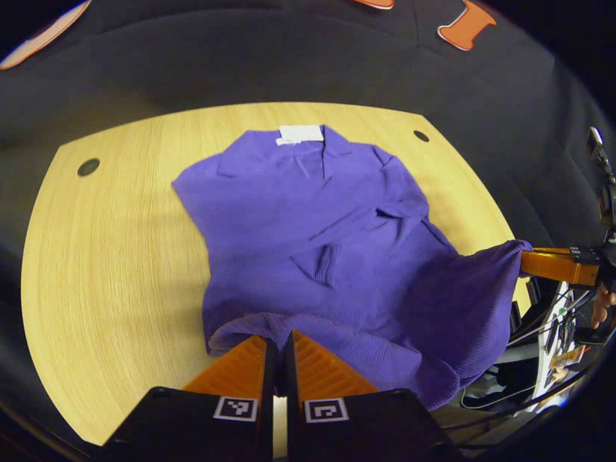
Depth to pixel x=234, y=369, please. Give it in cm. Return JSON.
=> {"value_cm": 9.1}
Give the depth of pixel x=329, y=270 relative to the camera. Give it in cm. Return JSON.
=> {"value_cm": 33.3}
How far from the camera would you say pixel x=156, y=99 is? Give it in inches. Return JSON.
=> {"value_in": 15.0}
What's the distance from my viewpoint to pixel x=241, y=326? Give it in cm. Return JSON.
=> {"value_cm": 14.1}
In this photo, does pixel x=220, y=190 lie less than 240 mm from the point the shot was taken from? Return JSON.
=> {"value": false}
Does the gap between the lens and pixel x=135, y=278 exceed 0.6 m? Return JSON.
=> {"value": false}
